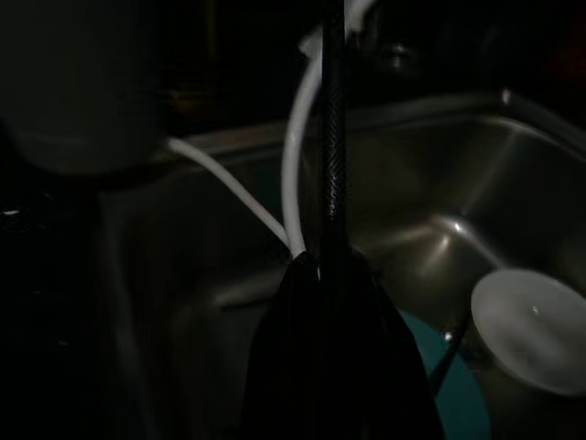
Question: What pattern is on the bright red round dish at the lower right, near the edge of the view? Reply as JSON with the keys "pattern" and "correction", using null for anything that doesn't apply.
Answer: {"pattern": null, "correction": "The round dish at the lower right is white, not bright red, and no pattern can be made out on it."}

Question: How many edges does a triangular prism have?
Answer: A triangular prism has nine edges.

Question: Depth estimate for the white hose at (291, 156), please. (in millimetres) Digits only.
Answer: 208

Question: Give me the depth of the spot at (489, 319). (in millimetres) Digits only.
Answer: 449

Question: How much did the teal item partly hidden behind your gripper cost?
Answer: I can't tell what it cost from a photo.

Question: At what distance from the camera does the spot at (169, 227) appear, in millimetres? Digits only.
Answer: 321

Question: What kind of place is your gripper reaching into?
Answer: It is reaching into a dimly lit metal sink.

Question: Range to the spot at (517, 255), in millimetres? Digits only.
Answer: 514

